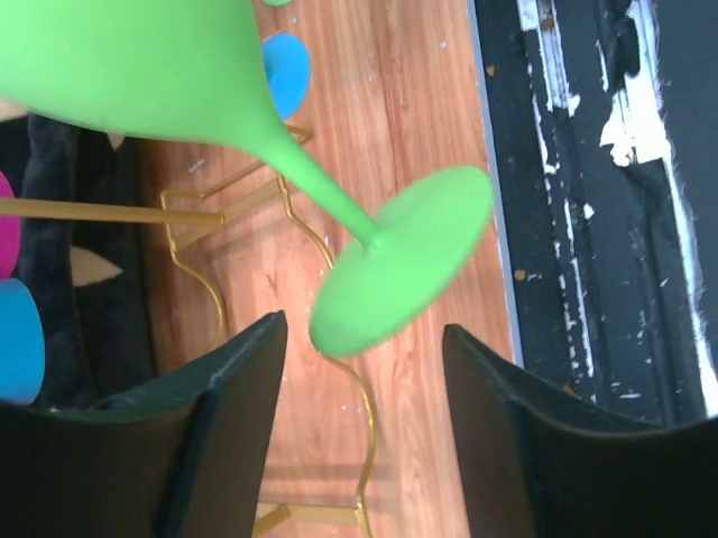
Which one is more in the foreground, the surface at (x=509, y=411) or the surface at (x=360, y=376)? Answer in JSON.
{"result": "surface at (x=509, y=411)"}
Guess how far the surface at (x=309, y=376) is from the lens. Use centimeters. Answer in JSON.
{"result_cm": 36.9}
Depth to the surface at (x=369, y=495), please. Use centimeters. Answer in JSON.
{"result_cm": 33.8}
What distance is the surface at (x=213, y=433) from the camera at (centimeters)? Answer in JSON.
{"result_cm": 8.0}
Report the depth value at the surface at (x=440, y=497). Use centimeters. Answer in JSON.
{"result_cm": 30.5}
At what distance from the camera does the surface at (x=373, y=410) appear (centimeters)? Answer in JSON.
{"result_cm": 33.3}
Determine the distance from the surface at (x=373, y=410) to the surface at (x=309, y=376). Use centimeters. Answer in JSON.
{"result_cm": 6.7}
